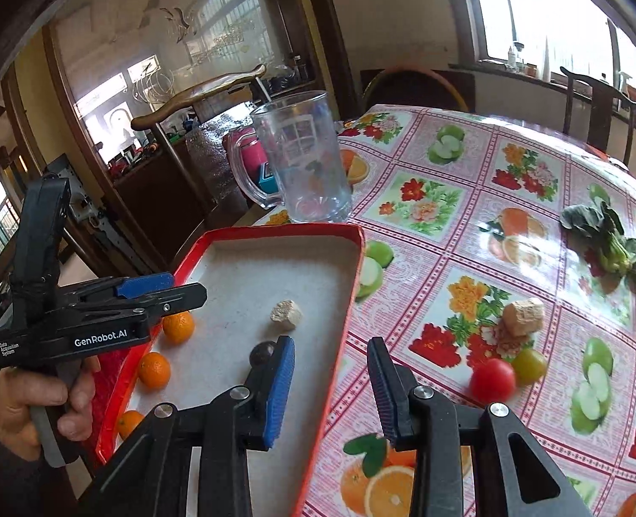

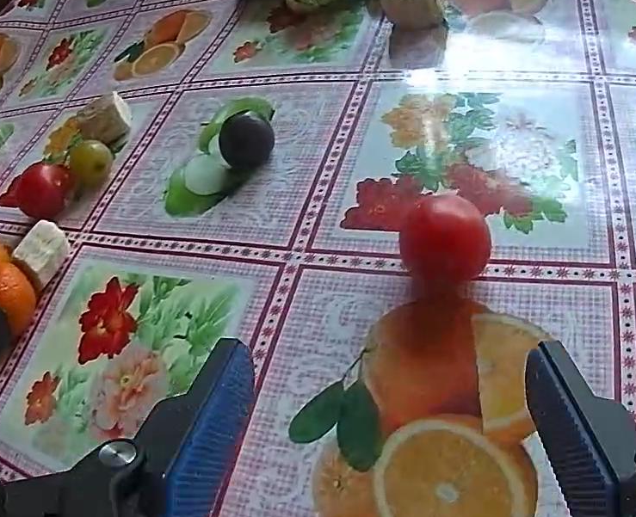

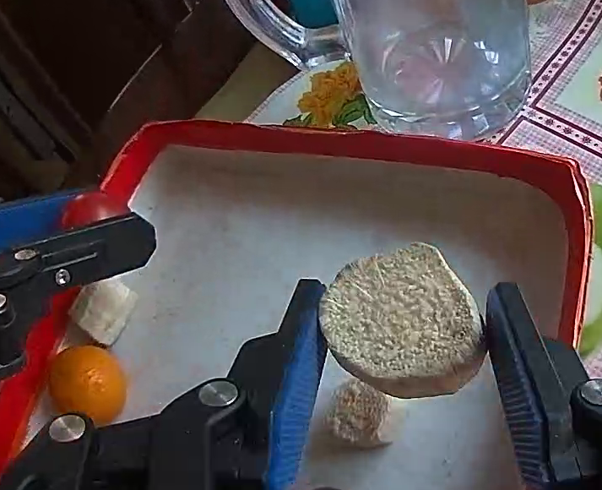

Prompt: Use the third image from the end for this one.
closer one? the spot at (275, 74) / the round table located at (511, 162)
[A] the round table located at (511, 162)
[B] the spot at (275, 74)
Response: [A]

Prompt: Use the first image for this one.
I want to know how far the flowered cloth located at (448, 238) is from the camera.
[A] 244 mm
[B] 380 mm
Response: [A]

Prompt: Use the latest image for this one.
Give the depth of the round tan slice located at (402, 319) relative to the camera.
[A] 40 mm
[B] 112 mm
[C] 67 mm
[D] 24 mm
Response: [B]

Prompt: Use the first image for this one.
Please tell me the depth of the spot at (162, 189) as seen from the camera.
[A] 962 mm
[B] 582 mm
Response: [A]

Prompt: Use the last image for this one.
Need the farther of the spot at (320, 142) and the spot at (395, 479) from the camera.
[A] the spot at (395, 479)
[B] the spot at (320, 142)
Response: [B]

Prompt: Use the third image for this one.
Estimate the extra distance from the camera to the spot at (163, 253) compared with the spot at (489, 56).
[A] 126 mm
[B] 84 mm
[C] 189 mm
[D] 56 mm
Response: [D]

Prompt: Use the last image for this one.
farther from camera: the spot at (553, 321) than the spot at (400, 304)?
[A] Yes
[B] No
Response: [A]

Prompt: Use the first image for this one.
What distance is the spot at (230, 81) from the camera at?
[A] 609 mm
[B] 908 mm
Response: [A]

